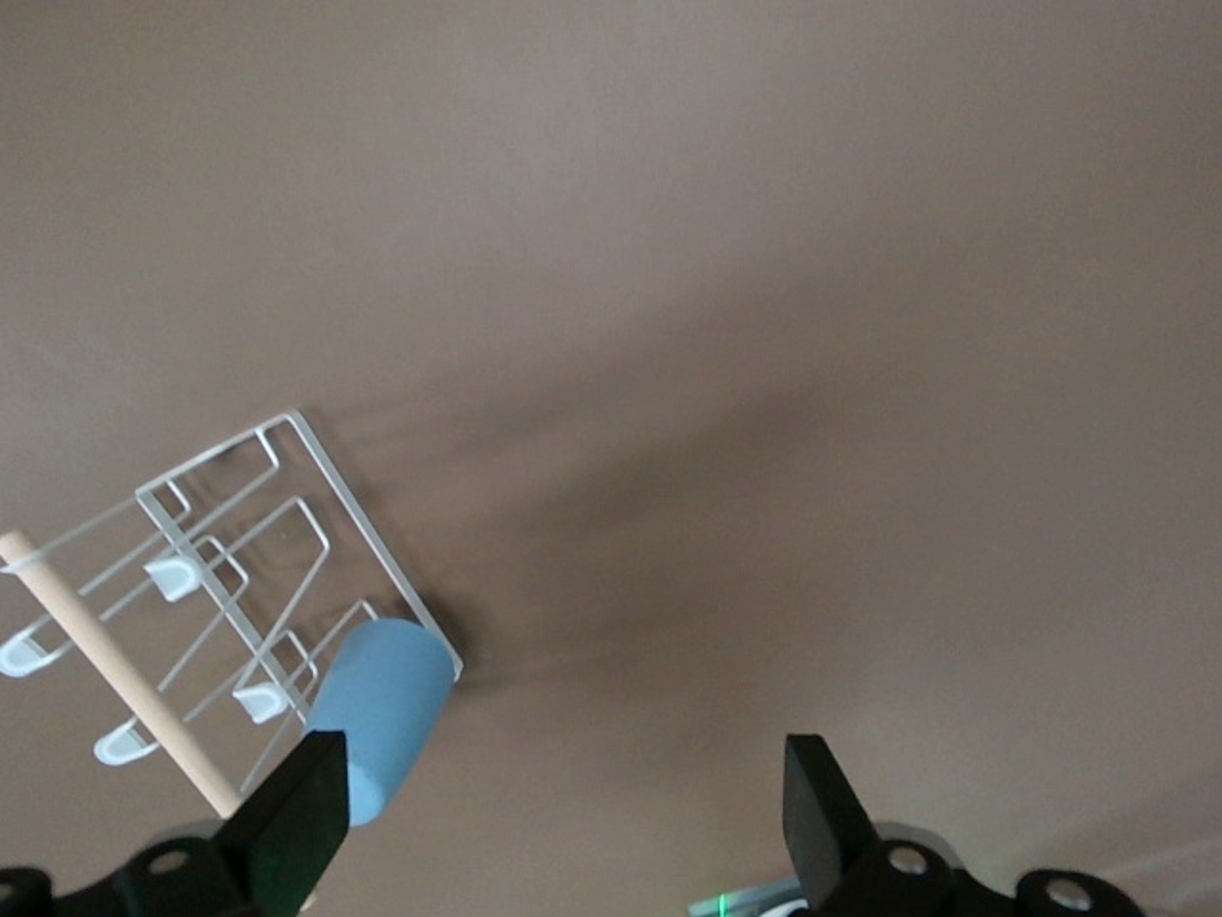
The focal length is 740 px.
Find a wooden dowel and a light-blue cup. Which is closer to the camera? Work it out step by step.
Wooden dowel: at (121, 673), depth ≈ 36.1 cm
Light-blue cup: at (382, 717), depth ≈ 41.4 cm
Comparison: 36.1 < 41.4
Answer: wooden dowel
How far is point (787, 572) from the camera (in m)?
0.52
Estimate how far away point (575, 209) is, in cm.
44.1
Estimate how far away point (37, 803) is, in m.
0.61
